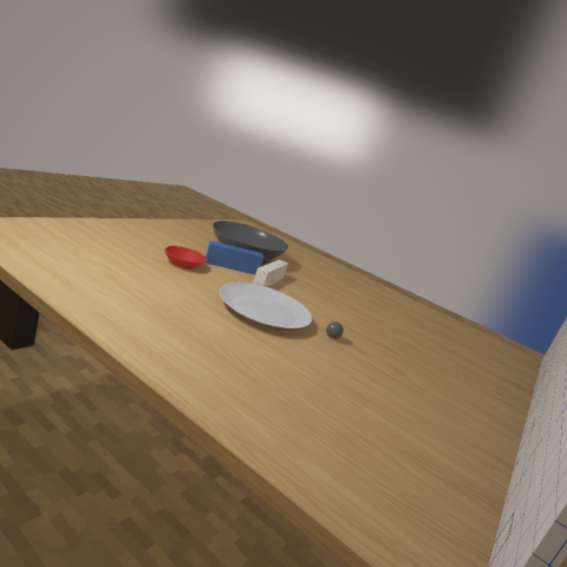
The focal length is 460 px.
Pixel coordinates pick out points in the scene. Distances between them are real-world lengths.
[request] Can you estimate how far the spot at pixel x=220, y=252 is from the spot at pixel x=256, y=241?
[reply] ~295 mm.
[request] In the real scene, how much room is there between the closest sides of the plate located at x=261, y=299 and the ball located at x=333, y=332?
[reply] ~37 mm.
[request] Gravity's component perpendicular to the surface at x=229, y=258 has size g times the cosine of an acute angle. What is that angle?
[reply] ~90 deg.
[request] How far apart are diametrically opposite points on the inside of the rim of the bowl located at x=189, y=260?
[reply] ~102 mm.
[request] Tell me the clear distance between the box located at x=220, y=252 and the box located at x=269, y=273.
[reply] ~22 mm.
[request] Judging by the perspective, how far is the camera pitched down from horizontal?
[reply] ~18 deg.
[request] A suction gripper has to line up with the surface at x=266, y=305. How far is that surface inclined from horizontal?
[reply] ~1 deg.
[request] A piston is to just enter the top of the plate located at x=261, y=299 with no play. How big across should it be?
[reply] ~219 mm.
